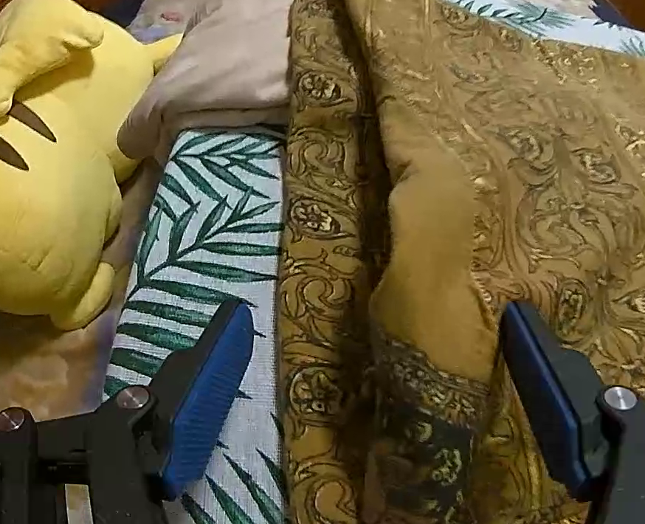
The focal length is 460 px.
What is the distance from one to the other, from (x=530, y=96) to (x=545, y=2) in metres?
1.261

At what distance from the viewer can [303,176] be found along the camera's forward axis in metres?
0.187

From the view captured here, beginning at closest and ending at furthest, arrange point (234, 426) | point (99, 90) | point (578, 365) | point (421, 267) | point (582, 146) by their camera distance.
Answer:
point (578, 365) < point (421, 267) < point (234, 426) < point (582, 146) < point (99, 90)

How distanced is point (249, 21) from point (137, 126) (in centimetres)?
9.0

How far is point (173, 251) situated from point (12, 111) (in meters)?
0.335

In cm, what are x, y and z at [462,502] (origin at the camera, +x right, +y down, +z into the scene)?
(3.3, 6.3, 10.2)

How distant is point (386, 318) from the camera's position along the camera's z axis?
105 mm

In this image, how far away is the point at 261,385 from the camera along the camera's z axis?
0.139 m

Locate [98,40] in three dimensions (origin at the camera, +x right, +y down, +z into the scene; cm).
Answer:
(-24.6, -22.2, 40.1)

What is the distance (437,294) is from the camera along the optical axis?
10.8 cm

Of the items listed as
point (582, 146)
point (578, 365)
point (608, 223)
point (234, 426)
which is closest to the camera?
point (578, 365)

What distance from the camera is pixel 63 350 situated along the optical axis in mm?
391

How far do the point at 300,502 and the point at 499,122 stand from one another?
160 mm

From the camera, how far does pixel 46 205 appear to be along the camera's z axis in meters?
0.348

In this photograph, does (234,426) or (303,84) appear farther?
(303,84)

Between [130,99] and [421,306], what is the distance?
0.484 m

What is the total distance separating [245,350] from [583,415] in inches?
3.26

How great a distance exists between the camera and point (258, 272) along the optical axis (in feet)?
0.539

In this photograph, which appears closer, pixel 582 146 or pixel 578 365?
pixel 578 365

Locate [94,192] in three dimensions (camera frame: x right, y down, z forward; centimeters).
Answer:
(-23.2, -6.1, 41.5)

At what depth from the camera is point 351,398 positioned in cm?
13.1

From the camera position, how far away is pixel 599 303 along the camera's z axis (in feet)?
0.447

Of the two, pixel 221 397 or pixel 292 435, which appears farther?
pixel 292 435
